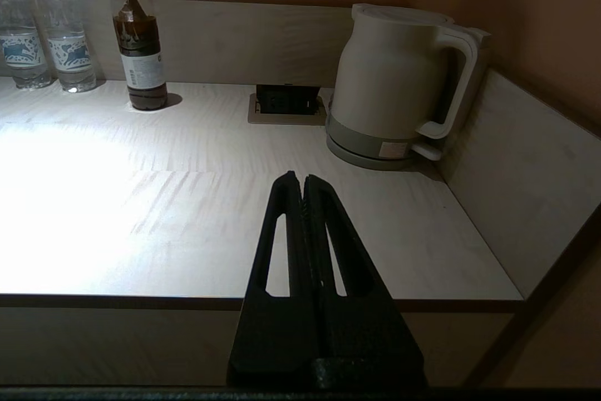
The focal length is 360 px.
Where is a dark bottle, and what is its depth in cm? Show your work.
Position in the image: (134, 24)
Edges: (121, 57), (160, 50)
Apparent span = √((160 - 121)² + (57 - 50)²) = 40 px
Physical span ≈ 6.1 cm
Depth = focal length × physical span / apparent span = 360 × 6.1 / 40 = 54.9 cm
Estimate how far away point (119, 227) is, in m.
0.389
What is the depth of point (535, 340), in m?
0.345
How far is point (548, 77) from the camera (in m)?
0.336
